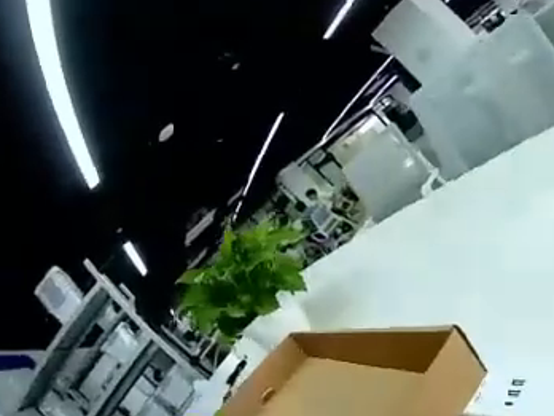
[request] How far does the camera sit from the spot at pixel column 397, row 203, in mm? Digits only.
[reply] 1769
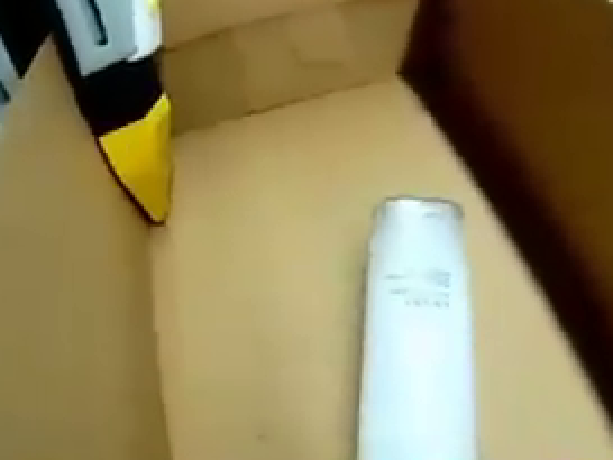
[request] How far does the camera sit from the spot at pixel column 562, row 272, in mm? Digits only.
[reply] 148
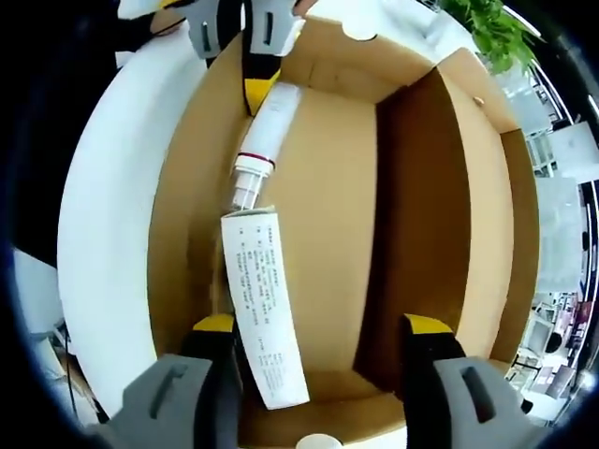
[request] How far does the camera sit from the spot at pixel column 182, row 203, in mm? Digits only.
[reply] 82
